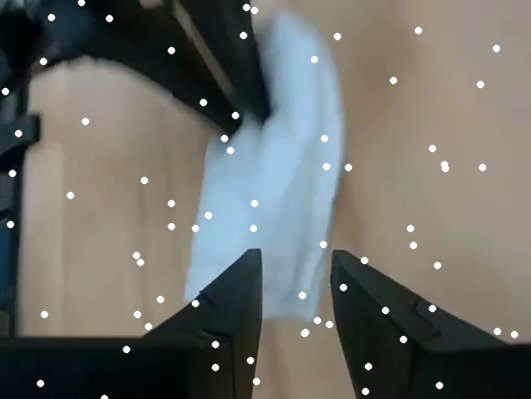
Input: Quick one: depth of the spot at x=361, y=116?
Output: approximately 161 mm
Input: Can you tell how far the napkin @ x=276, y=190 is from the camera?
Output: approximately 148 mm
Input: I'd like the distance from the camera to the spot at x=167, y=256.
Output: approximately 199 mm
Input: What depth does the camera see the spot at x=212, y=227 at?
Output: approximately 158 mm
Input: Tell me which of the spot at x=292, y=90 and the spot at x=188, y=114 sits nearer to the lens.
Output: the spot at x=292, y=90
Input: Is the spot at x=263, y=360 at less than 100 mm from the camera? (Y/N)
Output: N
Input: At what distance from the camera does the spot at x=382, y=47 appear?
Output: approximately 163 mm
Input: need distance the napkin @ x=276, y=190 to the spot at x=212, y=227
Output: approximately 34 mm
